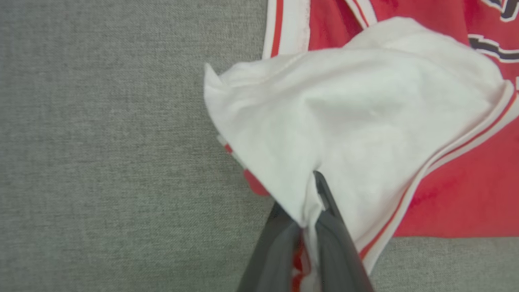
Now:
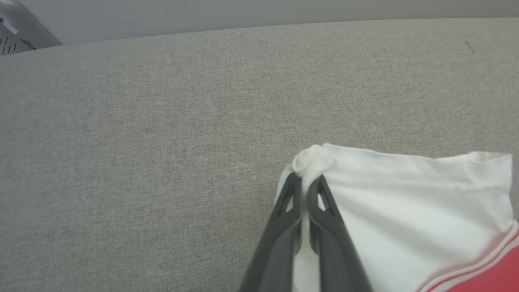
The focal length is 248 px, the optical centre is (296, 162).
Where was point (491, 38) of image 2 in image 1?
out of view
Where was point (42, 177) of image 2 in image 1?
out of view
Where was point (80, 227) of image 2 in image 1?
out of view
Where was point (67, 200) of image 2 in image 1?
out of view
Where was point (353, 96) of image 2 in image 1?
out of view
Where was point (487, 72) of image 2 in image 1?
out of view
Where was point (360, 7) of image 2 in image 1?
out of view
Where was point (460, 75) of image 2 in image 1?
out of view
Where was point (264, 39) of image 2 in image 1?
out of view
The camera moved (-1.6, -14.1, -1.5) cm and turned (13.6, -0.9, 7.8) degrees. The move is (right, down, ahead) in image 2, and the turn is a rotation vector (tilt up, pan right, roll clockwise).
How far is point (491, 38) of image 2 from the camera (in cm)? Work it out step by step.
In image 1: out of view, so can't triangulate
Depth ≈ 28.8 cm
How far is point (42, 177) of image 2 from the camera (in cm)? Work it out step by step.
In image 1: out of view, so can't triangulate
Depth ≈ 17.3 cm
